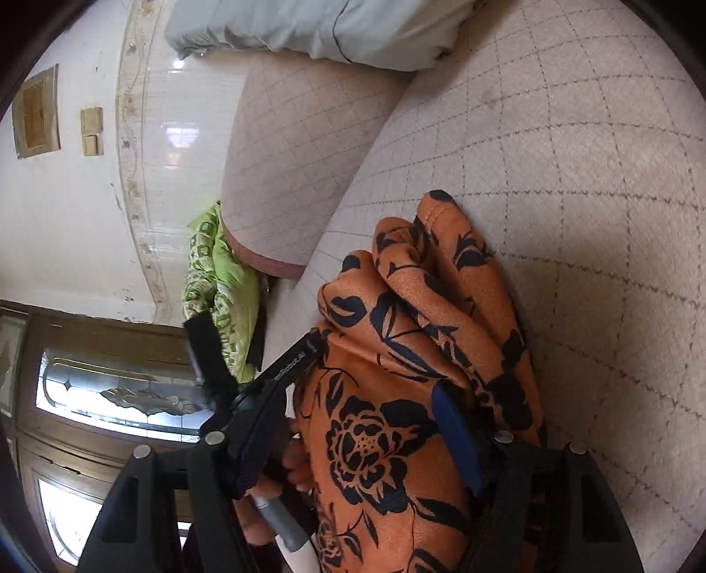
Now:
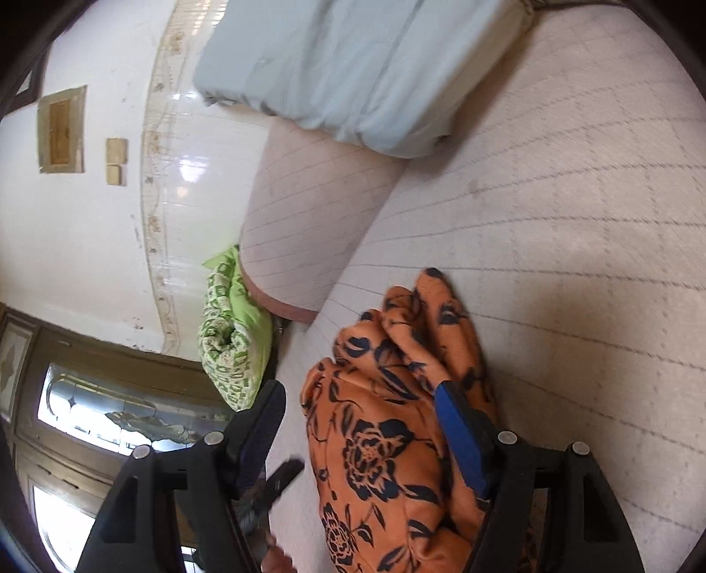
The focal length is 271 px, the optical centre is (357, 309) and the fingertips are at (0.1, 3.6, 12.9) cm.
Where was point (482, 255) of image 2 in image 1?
[508, 174]
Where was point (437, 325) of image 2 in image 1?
[456, 269]
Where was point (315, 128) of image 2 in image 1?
[286, 44]
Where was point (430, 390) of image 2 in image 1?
[461, 364]
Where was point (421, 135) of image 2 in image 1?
[416, 37]
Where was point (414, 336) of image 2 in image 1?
[430, 285]
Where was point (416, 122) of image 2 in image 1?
[409, 19]
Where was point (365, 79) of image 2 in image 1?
out of view
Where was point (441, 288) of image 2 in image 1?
[453, 215]
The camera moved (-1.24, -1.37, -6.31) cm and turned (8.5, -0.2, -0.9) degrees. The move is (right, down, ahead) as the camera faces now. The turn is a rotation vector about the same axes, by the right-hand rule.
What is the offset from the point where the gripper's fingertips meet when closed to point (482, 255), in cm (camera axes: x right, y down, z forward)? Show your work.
Match in image 1: (508, 174)
Lens distortion: too large to triangulate
Depth ≈ 19.3 cm
Right of the camera ≈ 9.9 cm
Down from the camera ≈ -4.2 cm
Offset = (right, down, depth) - fingertips = (9.9, -4.2, 19.3) - (0.1, 3.6, 12.9) = (9.8, -7.8, 6.4) cm
Between the fingers? no
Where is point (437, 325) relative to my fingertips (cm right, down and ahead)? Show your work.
Match in image 1: (456, 269)
Lens distortion: too large to triangulate
Depth ≈ 19.2 cm
Right of the camera ≈ 5.9 cm
Down from the camera ≈ 1.2 cm
Offset = (right, down, depth) - fingertips = (5.9, 1.2, 19.2) - (0.1, 3.6, 12.9) = (5.8, -2.4, 6.3) cm
Between the fingers? no
